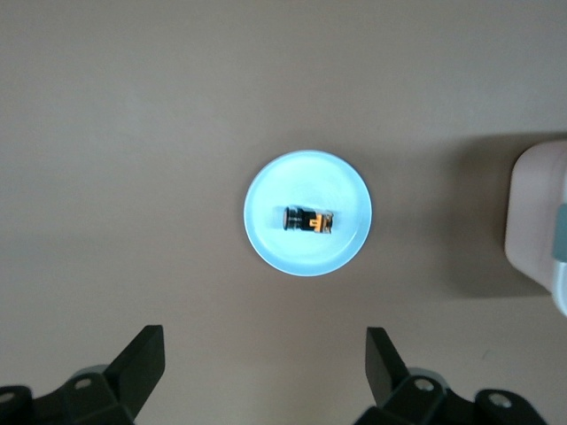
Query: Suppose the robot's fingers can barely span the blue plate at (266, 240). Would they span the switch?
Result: yes
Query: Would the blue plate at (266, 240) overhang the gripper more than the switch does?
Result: yes
